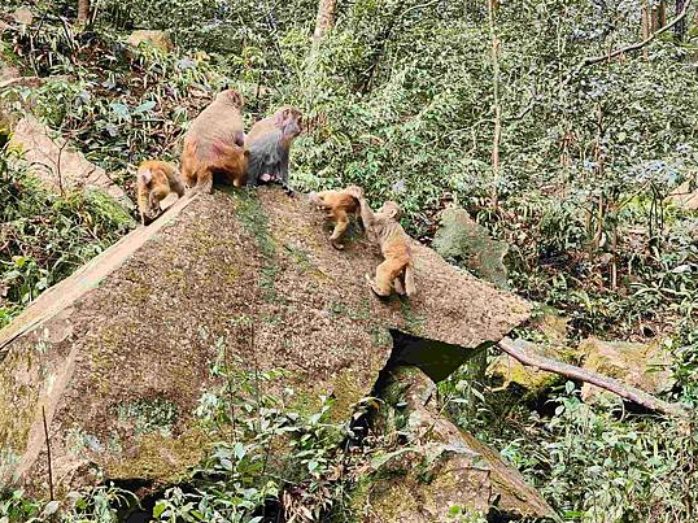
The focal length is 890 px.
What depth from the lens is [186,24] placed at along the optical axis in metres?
14.3

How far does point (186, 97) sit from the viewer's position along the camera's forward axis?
448 inches

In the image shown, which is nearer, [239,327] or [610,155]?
[239,327]

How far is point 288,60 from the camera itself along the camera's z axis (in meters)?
11.1

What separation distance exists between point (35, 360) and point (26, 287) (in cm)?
299

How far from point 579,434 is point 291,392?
7.98 feet

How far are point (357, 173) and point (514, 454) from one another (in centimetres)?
430

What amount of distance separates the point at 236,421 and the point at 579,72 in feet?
28.0

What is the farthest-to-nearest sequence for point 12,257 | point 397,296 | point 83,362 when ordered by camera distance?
point 12,257 → point 397,296 → point 83,362

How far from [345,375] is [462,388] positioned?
2.19m

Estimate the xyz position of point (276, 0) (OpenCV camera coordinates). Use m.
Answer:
(-1.18, -4.27, 14.48)

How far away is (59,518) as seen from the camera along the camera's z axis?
13.8 ft

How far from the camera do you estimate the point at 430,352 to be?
19.4ft

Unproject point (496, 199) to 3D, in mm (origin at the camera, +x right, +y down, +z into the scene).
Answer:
(1932, -817, 11614)

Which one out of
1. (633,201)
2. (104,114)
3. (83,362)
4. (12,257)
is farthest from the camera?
(633,201)

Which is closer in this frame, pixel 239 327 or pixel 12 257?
pixel 239 327

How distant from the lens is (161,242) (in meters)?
5.27

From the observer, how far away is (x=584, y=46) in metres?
12.5

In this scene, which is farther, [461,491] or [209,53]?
[209,53]

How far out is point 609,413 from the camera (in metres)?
6.66

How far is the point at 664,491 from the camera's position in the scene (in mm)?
5852

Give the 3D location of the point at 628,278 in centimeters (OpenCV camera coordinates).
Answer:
(366, 22, 1159)

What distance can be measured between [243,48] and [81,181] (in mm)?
5559
